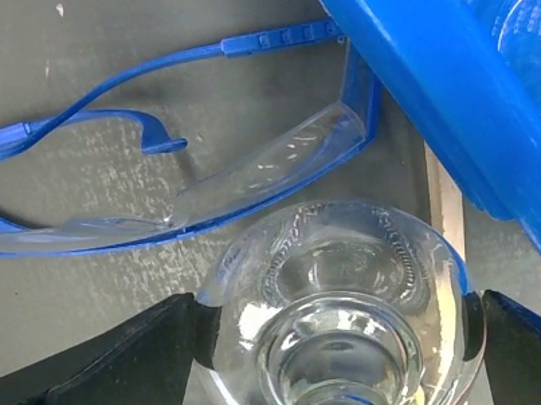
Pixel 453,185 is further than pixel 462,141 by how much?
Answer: 3.2 inches
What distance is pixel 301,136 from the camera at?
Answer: 6.6 inches
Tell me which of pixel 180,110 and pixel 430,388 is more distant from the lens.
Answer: pixel 180,110
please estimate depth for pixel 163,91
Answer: 6.7 inches
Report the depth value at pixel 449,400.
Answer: 5.0 inches
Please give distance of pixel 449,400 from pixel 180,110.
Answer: 4.6 inches
